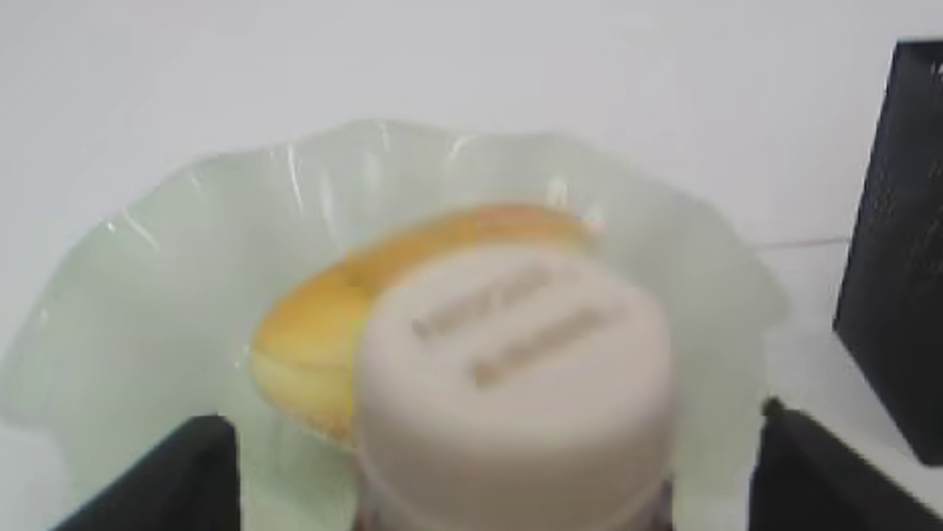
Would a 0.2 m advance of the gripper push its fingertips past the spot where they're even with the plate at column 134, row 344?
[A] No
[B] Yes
B
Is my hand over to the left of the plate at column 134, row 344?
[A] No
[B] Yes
A
